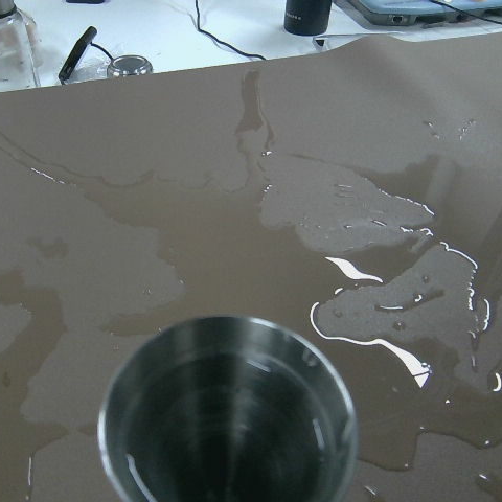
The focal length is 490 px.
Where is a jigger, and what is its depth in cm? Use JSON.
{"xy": [227, 413], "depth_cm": 11.8}
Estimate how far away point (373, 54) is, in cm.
45.8
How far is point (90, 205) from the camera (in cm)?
32.1
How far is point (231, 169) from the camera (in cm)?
34.4
